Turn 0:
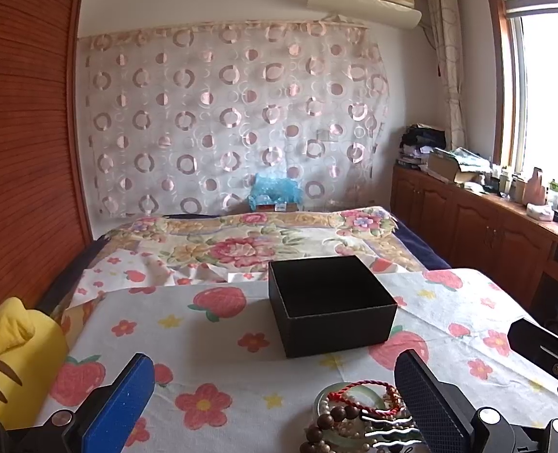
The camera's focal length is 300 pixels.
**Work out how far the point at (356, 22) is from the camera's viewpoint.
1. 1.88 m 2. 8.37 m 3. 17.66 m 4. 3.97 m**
1. 1.88 m

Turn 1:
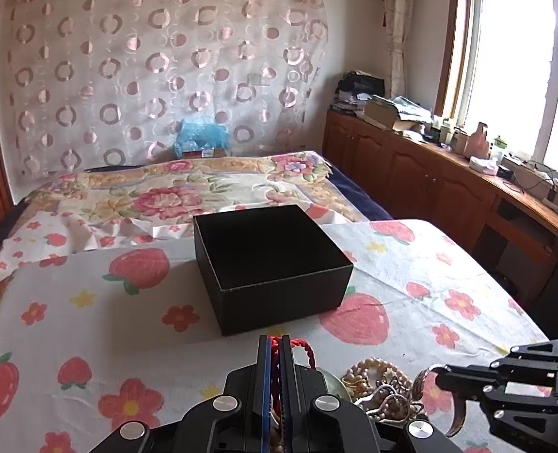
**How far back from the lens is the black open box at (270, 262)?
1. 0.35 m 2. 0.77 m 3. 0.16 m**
1. 0.35 m

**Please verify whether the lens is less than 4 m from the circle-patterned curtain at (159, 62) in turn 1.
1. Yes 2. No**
1. Yes

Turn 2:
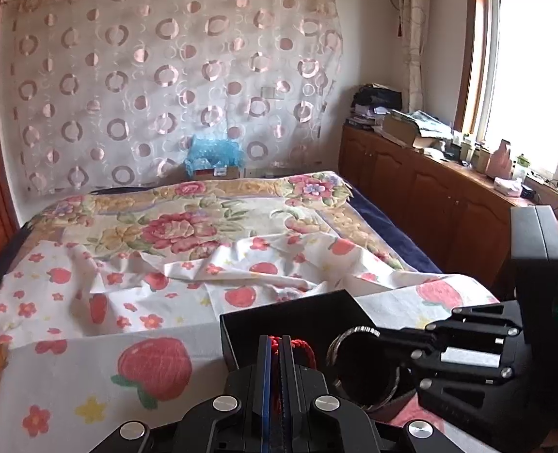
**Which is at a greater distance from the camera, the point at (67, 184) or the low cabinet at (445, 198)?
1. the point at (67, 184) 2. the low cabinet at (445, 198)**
1. the point at (67, 184)

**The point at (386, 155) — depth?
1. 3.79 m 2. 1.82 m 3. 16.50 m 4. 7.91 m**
2. 1.82 m

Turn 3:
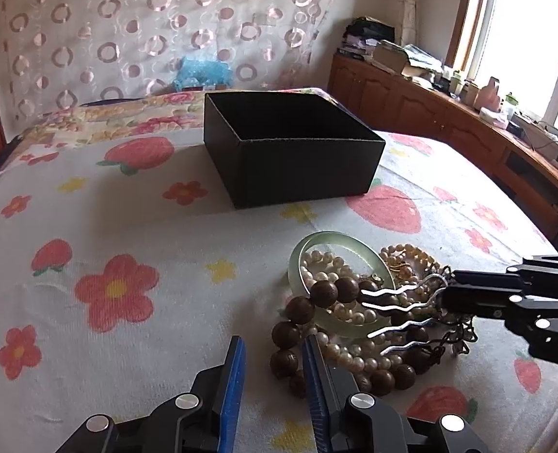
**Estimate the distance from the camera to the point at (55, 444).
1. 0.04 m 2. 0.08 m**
2. 0.08 m

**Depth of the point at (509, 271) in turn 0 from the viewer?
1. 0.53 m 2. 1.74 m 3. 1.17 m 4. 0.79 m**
3. 1.17 m

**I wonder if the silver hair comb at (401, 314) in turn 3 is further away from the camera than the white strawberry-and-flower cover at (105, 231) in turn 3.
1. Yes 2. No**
2. No

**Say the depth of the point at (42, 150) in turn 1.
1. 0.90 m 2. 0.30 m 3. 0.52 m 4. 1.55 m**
4. 1.55 m

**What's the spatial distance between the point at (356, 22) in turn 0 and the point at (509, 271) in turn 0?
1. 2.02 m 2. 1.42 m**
1. 2.02 m

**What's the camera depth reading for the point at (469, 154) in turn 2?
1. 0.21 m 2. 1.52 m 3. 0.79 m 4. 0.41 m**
2. 1.52 m

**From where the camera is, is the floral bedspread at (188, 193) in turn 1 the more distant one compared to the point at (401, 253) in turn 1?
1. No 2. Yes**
2. Yes

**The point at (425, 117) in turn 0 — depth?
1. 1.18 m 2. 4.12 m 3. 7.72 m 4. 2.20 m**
4. 2.20 m

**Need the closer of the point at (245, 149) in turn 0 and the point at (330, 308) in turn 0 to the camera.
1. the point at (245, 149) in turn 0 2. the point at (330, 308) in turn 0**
2. the point at (330, 308) in turn 0

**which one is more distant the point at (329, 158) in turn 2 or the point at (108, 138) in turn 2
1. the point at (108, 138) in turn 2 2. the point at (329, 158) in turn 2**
2. the point at (329, 158) in turn 2

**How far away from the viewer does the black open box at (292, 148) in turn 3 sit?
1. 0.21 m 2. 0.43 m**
1. 0.21 m

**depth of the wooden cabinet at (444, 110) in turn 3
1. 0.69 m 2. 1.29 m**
2. 1.29 m

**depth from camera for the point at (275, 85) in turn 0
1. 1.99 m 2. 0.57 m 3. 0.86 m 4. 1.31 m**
1. 1.99 m

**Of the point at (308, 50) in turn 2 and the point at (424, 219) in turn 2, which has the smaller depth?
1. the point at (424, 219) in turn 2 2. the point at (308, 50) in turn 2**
1. the point at (424, 219) in turn 2

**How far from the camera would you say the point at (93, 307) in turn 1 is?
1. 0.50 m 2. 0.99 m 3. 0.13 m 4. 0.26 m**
4. 0.26 m

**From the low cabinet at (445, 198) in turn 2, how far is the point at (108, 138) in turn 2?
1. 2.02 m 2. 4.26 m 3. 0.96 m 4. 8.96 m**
1. 2.02 m

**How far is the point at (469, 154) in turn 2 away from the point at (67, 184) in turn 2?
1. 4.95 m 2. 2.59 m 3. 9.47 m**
2. 2.59 m

